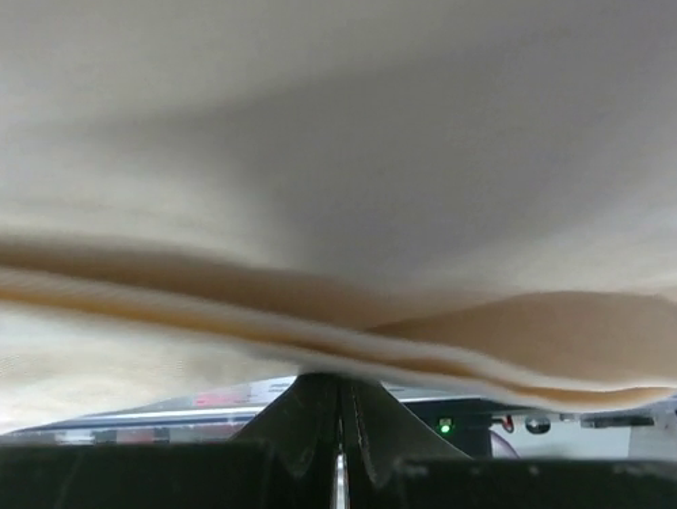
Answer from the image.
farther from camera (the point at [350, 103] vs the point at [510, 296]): The point at [510, 296]
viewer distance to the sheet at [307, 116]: 5 cm
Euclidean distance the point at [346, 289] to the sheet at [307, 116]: 4 cm
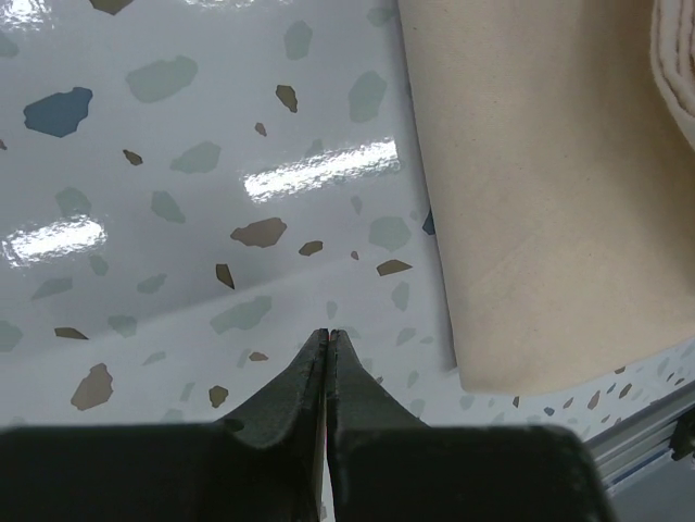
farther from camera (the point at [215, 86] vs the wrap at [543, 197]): The wrap at [543, 197]
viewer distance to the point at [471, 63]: 14 cm
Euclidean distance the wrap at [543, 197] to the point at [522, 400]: 18 cm
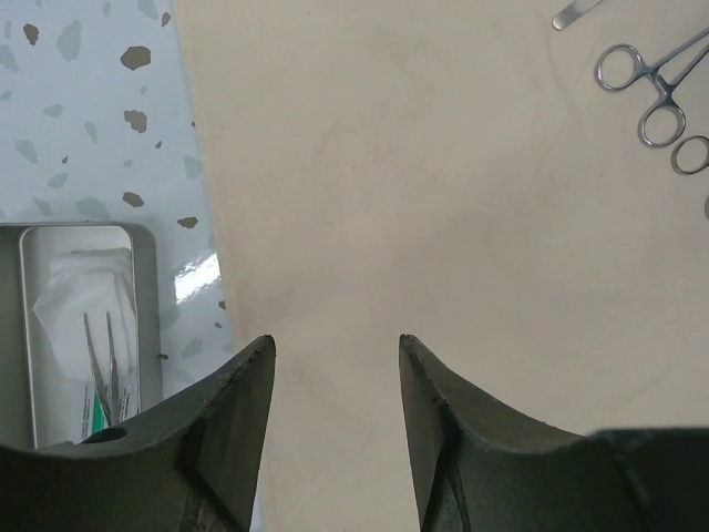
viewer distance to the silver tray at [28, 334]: 28 cm
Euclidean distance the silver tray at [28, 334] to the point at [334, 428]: 21 cm
